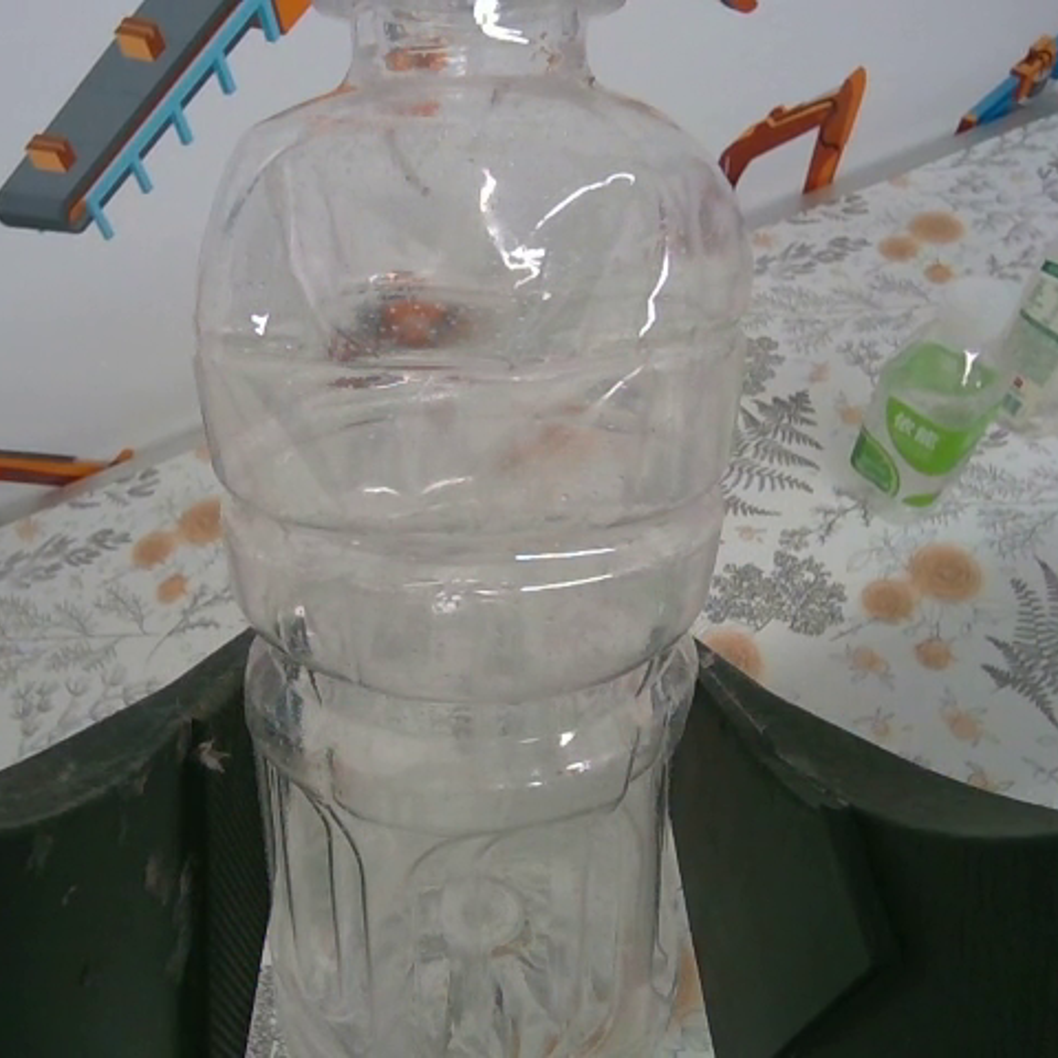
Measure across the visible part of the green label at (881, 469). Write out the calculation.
Actual size ≈ 3.5 cm
Endpoints: (856, 444), (898, 487)
Size in the image = √((898 - 856)² + (487 - 444)²) = 60 px
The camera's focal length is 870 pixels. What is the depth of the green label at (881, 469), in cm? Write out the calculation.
Distance from the camera = focal length · actual size / size in the image = 870 · 3.5 / 60 = 50.8 cm
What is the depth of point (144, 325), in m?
0.607
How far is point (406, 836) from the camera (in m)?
0.114
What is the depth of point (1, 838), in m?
0.060
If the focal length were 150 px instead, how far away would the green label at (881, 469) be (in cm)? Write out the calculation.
Distance from the camera = focal length · actual size / size in the image = 150 · 3.5 / 60 = 8.8 cm
